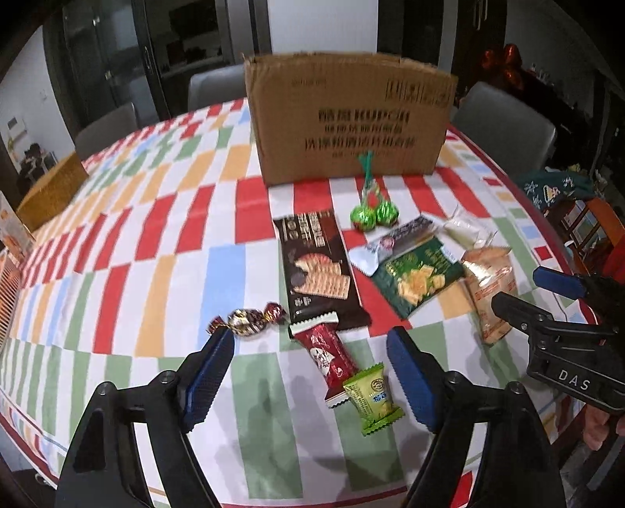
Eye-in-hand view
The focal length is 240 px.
What's smaller in real life, the green candy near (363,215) or the little green packet near (409,279)?
the green candy

Quick one: in the image, is the green candy down or up from the small red snack packet near (315,334)?
up

what move in the camera's directions, left/right, up/down and forward/back, gets the green candy near (363,215) to where the brown cardboard box near (320,110) is?
4.0 cm left, then 10.9 cm up, then 1.5 cm back

Horizontally in the photo, is the path from the small red snack packet near (315,334) to the little green packet near (409,279) to the right or to the left?
right

For the little green packet near (409,279) to reach the brown cardboard box near (320,110), which vertical direction in the image does it need to move?
up

